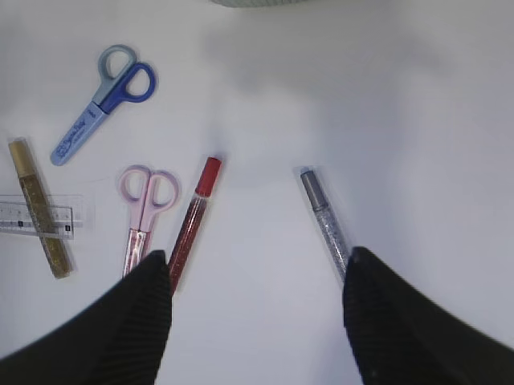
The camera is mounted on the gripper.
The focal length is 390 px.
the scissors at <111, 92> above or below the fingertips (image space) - above
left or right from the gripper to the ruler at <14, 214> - left
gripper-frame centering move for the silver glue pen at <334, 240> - 0.07 m right and 0.11 m down
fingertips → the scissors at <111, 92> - 0.27 m
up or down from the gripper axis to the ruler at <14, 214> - down
